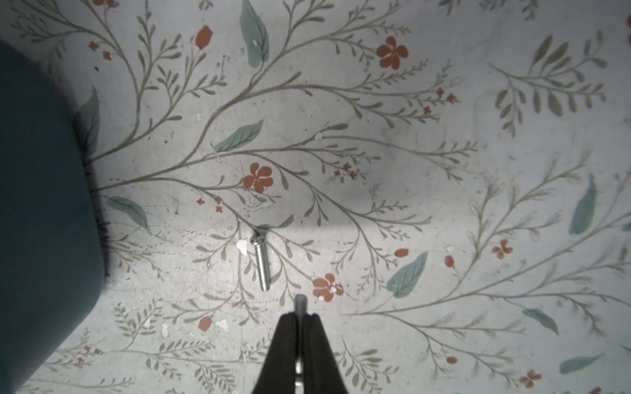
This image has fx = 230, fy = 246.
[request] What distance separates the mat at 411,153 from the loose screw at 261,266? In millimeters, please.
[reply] 104
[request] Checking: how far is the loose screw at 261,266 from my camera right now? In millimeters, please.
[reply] 133
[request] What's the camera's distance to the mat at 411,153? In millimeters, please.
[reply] 132
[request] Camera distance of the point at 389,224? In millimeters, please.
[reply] 140
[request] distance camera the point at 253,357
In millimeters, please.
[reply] 153
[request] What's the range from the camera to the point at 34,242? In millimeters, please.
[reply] 82
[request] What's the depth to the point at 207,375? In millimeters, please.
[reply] 153
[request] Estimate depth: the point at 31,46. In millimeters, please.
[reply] 104
